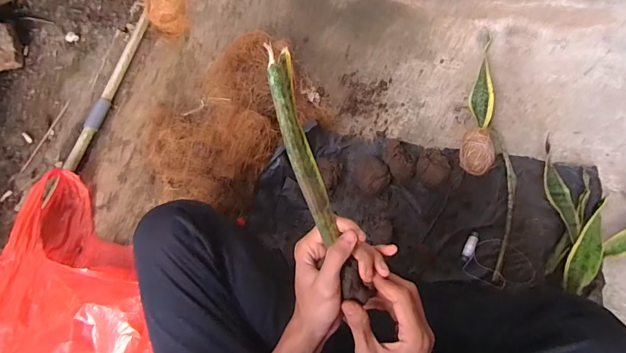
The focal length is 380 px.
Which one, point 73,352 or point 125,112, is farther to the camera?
point 125,112

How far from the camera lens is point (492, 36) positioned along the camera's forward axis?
88.2cm

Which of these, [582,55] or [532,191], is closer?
[532,191]

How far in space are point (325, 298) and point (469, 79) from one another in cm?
68.4

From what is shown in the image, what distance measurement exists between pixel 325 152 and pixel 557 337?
19.08 inches

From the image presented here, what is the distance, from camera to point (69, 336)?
63.2cm

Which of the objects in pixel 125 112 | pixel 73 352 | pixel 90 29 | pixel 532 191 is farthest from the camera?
pixel 90 29

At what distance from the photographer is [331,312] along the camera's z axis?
338 millimetres

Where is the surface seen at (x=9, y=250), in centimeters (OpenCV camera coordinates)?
(-53.8, 13.1, 67.4)

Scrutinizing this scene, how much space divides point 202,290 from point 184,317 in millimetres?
40

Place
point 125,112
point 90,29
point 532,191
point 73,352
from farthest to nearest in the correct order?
point 90,29 → point 125,112 → point 532,191 → point 73,352

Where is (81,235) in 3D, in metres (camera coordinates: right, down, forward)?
(-0.460, 0.116, 0.756)

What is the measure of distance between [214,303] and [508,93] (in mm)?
731

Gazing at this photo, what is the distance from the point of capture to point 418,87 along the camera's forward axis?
848 mm

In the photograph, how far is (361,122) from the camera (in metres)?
0.820

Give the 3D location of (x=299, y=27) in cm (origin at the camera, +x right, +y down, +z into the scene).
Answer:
(-3.3, -35.8, 91.4)

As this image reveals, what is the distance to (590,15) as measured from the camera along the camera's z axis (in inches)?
35.58

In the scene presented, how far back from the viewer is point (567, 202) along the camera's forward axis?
2.349 ft

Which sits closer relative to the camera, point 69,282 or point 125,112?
point 69,282

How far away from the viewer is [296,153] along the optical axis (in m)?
0.319

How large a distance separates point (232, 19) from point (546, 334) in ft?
2.939

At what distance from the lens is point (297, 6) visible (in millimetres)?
940

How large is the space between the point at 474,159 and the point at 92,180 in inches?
30.58
